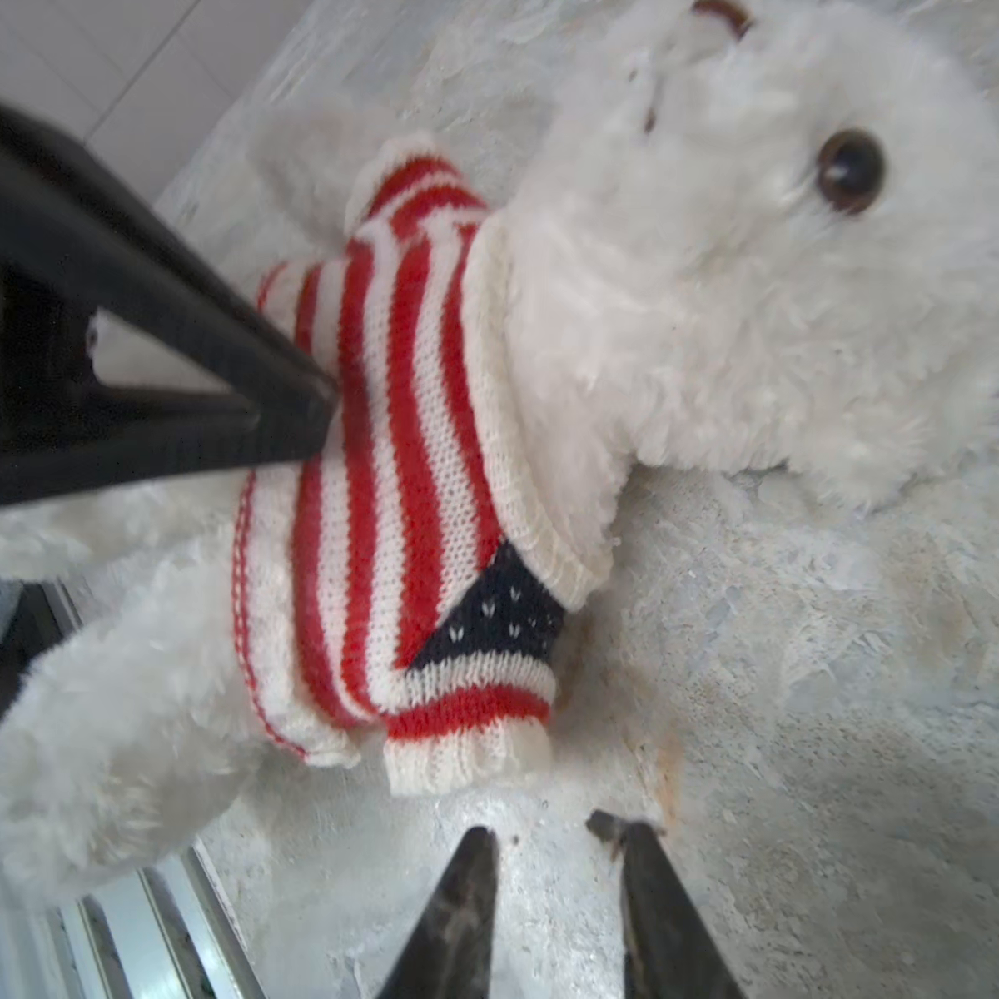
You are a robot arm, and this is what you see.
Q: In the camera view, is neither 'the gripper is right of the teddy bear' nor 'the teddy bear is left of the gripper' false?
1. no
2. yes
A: 1
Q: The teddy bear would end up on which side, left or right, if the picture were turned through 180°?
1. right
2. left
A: 2
